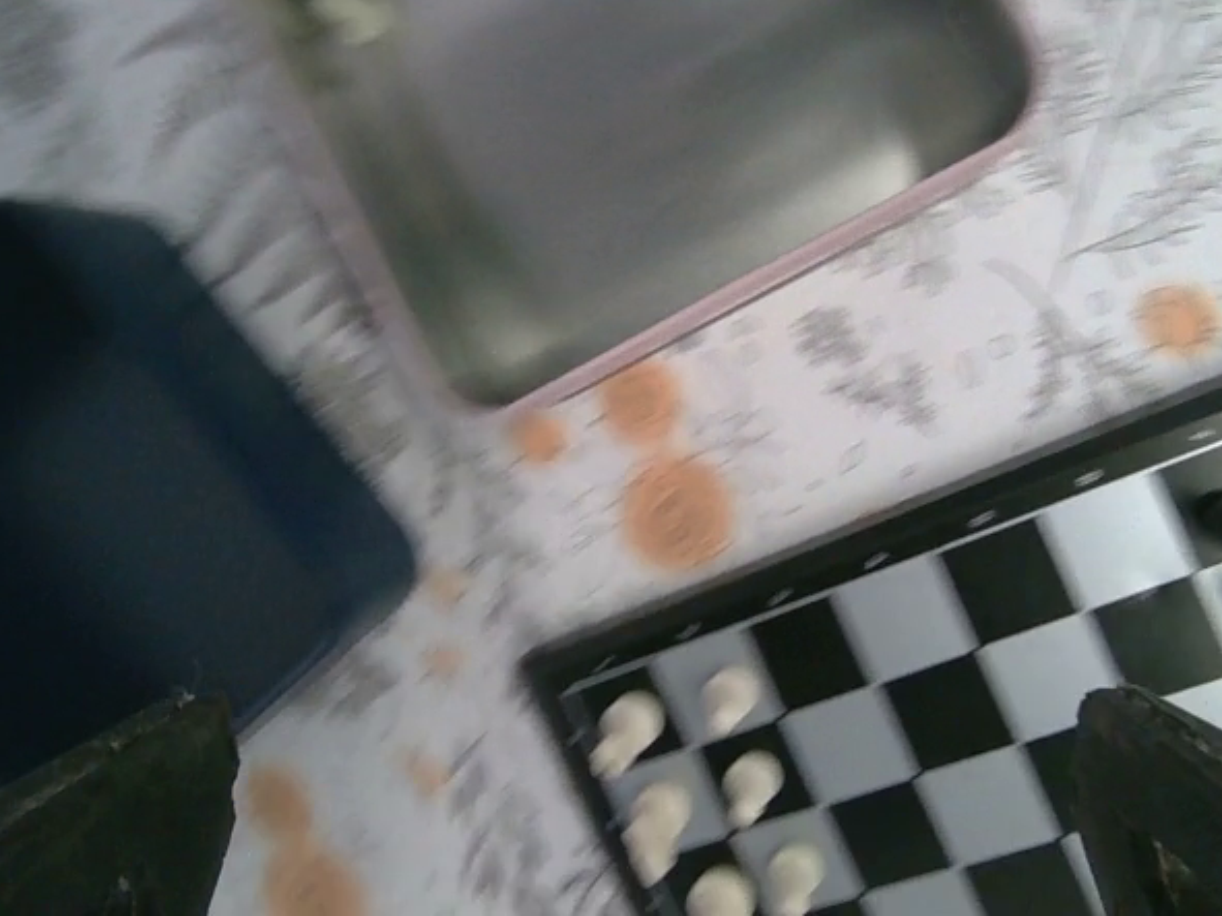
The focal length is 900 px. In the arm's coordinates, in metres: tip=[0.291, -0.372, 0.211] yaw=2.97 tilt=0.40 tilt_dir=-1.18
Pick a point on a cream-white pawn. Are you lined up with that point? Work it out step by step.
Cream-white pawn: at (753, 780)
Going straight down, the gripper lands at: (786, 458)
Gap right in the picture ≈ -0.009 m
Gap up in the picture ≈ -0.101 m
Picture right, in the arm's axes = (cos(yaw), sin(yaw)) = (cos(2.97), sin(2.97)) = (-0.985, 0.171)
Picture up, in the arm's axes = (-sin(yaw), cos(yaw)) = (-0.171, -0.985)
Move = gap right × picture right + gap up × picture up = -0.009 × (-0.985, 0.171) + (-0.101) × (-0.171, -0.985) = (0.026, 0.098) m
Goal = tip + move = (0.291, -0.372) + (0.026, 0.098) = (0.317, -0.274) m
Distance to move = √(0.026² + 0.098²) = 0.101 m
Lined up (within 0.02 m)? 0.101 ≥ 0.02, so no
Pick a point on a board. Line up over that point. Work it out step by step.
Board: at (1039, 586)
Going straight down, the gripper lands at: (786, 458)
Gap right in the picture ≈ 0.075 m
Gap up in the picture ≈ -0.035 m
Picture right, in the arm's axes = (cos(yaw), sin(yaw)) = (cos(2.97), sin(2.97)) = (-0.985, 0.171)
Picture up, in the arm's axes = (-sin(yaw), cos(yaw)) = (-0.171, -0.985)
Move = gap right × picture right + gap up × picture up = 0.075 × (-0.985, 0.171) + (-0.035) × (-0.171, -0.985) = (-0.068, 0.047) m
Goal = tip + move = (0.291, -0.372) + (-0.068, 0.047) = (0.223, -0.325) m
Distance to move = √((-0.068)² + 0.047²) = 0.083 m
Already lined up (within 0.02 m)? 0.083 ≥ 0.02, so no
